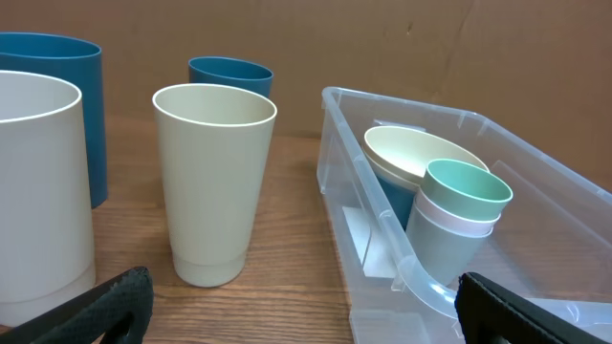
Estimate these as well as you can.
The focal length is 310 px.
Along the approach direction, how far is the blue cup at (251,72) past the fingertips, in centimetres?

29.6

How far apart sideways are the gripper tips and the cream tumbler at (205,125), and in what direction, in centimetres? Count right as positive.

-6.4

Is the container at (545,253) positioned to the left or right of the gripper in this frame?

right

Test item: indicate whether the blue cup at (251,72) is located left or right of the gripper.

left

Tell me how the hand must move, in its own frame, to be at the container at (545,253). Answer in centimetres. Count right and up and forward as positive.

27.9, -17.1, 21.2

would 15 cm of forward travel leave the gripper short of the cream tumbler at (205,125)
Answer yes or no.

No

